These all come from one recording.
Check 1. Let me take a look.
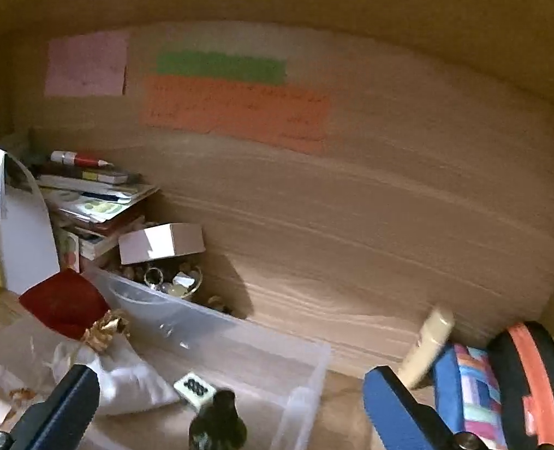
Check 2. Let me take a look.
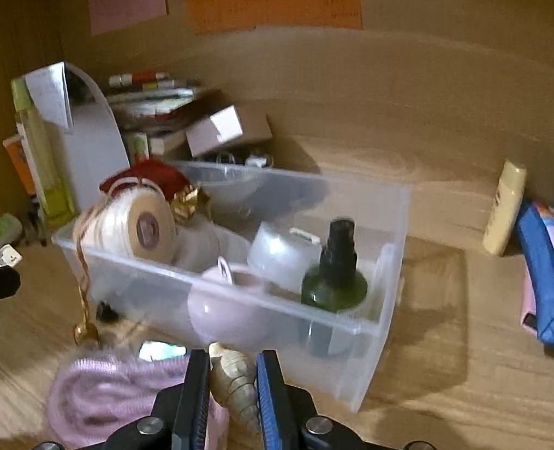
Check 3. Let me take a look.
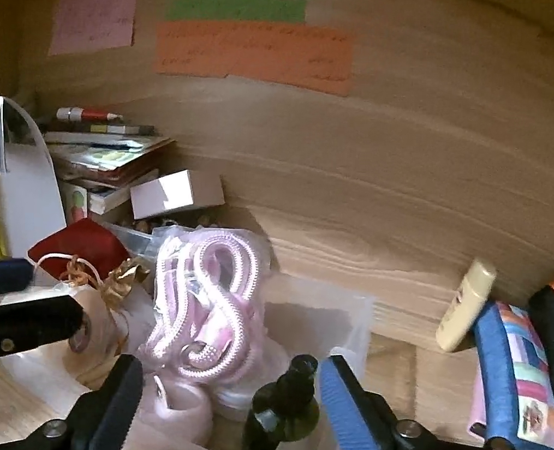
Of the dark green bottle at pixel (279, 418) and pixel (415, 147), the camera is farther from pixel (415, 147).
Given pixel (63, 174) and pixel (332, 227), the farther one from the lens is pixel (332, 227).
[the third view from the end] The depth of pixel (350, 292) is 375 mm.
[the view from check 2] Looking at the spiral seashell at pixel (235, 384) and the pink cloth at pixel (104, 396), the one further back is the pink cloth.
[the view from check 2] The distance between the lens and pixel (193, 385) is 89 mm.
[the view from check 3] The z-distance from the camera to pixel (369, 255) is 354 mm.
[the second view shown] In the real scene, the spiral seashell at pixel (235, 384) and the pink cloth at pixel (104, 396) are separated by 112 mm, point to point.
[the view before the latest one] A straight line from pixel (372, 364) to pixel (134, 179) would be 233 mm long.
